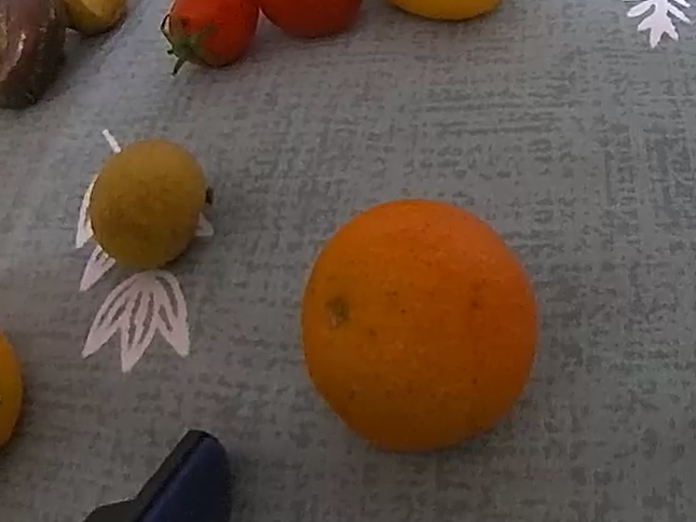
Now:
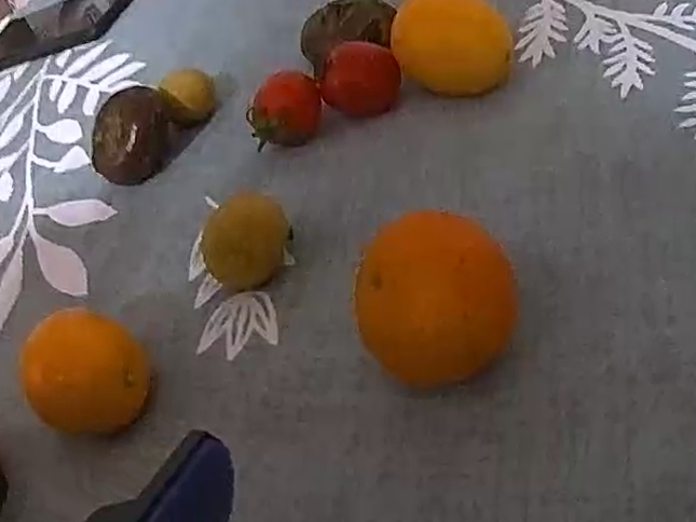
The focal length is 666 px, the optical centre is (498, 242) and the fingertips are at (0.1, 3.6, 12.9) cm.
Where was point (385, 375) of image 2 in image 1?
[339, 425]
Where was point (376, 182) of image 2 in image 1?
[324, 130]
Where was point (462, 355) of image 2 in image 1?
[458, 423]
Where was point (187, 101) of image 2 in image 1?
[92, 4]
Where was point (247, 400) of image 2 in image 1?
[148, 435]
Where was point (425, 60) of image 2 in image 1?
out of view
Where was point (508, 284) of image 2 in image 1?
[526, 330]
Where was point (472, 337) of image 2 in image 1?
[474, 403]
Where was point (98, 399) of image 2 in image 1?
out of view
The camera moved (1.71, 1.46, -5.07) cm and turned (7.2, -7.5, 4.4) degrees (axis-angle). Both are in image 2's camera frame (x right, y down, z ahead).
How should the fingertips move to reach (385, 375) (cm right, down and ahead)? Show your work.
Match in image 1: (339, 425)
Lens distortion: small
Without the rotation = (339, 425) rotated by (-7.2, 7.5, -4.4) degrees = (442, 522)
Disparity in y = 522 - 375 = 147 px
Pixels from centre = 522 - 242 = 280 px
Depth = (focal length × move down - pixels from centre × move ahead) / disparity = (666 × 1.46 - 280 × (-5.07)) / 147 = (972.36 - (-1419.6)) / 147 = 2391.96 / 147 = 16.3 cm
Right of the camera = (x - centre x) × depth / focal length = (385 - 498) × 16.3 / 666 = -2.8 cm
Down from the camera = (y - centre y) × depth / focal length = (375 - 242) × 16.3 / 666 = 3.3 cm
Offset = (right, down, depth) - fingertips = (-2.8, 3.3, 16.3) - (0.1, 3.6, 12.9) = (-2.9, -0.3, 3.4) cm
Between the fingers? no
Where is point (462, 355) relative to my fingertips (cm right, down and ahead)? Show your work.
Match in image 1: (458, 423)
Lens distortion: small
Without the rotation = (458, 423) rotated by (-7.2, 7.5, -4.4) degrees = (563, 516)
Disparity in y = 516 - 355 = 161 px
Pixels from centre = 516 - 242 = 274 px
Depth = (focal length × move down - pixels from centre × move ahead) / disparity = (666 × 1.46 - 274 × (-5.07)) / 161 = (972.36 - (-1389.18)) / 161 = 2361.54 / 161 = 14.7 cm
Right of the camera = (x - centre x) × depth / focal length = (462 - 498) × 14.7 / 666 = -0.8 cm
Down from the camera = (y - centre y) × depth / focal length = (355 - 242) × 14.7 / 666 = 2.5 cm
Offset = (right, down, depth) - fingertips = (-0.8, 2.5, 14.7) - (0.1, 3.6, 12.9) = (-0.9, -1.1, 1.8) cm
Between the fingers? no
